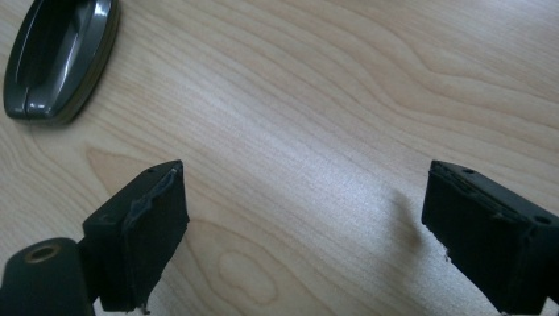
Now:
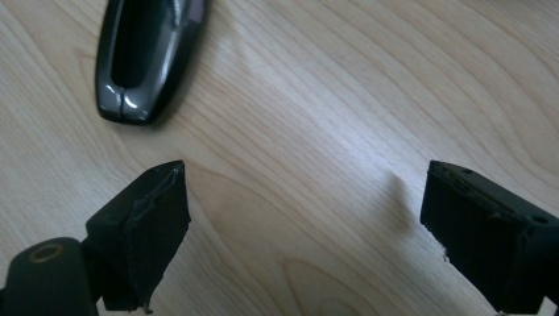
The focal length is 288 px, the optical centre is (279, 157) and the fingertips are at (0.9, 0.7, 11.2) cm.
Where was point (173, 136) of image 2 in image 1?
[81, 130]
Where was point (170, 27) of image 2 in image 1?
[72, 38]
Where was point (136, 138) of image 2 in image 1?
[47, 137]
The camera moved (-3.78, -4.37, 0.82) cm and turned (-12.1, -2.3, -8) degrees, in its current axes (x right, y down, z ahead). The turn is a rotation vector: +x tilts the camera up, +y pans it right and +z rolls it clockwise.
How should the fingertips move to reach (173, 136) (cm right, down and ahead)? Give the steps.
Same point in image 1: (81, 130)
Lens distortion: small
Without the rotation = (81, 130) rotated by (12.1, 2.3, 8) degrees = (98, 40)
Disparity in y = 40 − 136 = -96 px
Pixels from centre = 40 − 157 = -117 px
Depth = (focal length × move down − pixels from centre × move ahead) / disparity = (288 × (-4.37) − (-117) × 0.82) / (-96) = (-1258.56 − (-95.94)) / (-96) = -1162.62 / (-96) = 12.1 cm
Right of the camera = (x − centre x) × depth / focal length = (173 − 279) × 12.1 / 288 = -4.5 cm
Down from the camera = (y − centre y) × depth / focal length = (136 − 157) × 12.1 / 288 = -0.9 cm
Offset = (right, down, depth) − fingertips = (-4.5, -0.9, 12.1) − (0.9, 0.7, 11.2) = (-5.4, -1.6, 0.9) cm
Would the fingertips close on that exact spot? no
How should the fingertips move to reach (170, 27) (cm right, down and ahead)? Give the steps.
Same point in image 1: (72, 38)
Lens distortion: small
Without the rotation = (72, 38) rotated by (12.1, 2.3, 8) degrees = (88, -68)
Disparity in y = -68 − 27 = -95 px
Pixels from centre = -68 − 157 = -225 px
Depth = (focal length × move down − pixels from centre × move ahead) / disparity = (288 × (-4.37) − (-225) × 0.82) / (-95) = (-1258.56 − (-184.5)) / (-95) = -1074.06 / (-95) = 11.3 cm
Right of the camera = (x − centre x) × depth / focal length = (170 − 279) × 11.3 / 288 = -4.3 cm
Down from the camera = (y − centre y) × depth / focal length = (27 − 157) × 11.3 / 288 = -5.1 cm
Offset = (right, down, depth) − fingertips = (-4.3, -5.1, 11.3) − (0.9, 0.7, 11.2) = (-5.2, -5.8, 0.1) cm
Would the fingertips close on that exact spot? no
